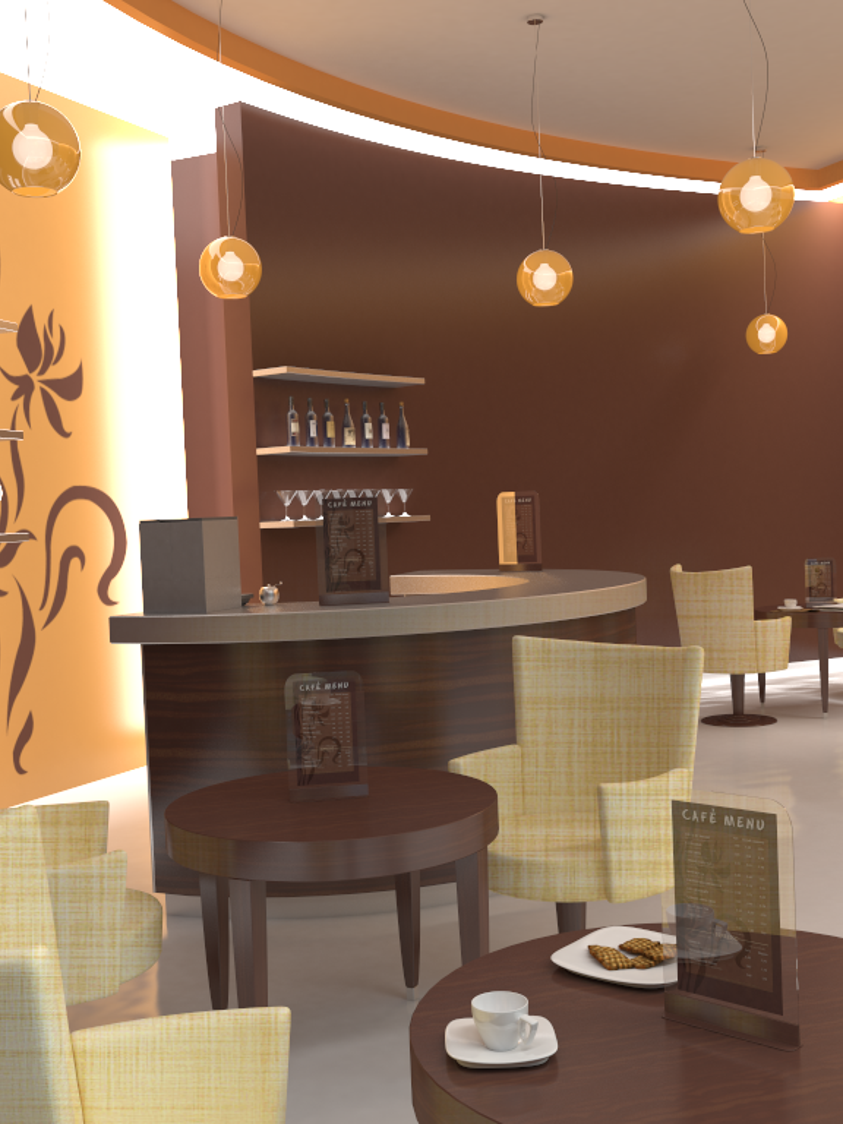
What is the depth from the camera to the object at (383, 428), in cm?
813.7
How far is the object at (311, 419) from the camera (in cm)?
762.1
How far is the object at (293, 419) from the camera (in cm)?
748.1
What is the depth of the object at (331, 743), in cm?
342.9
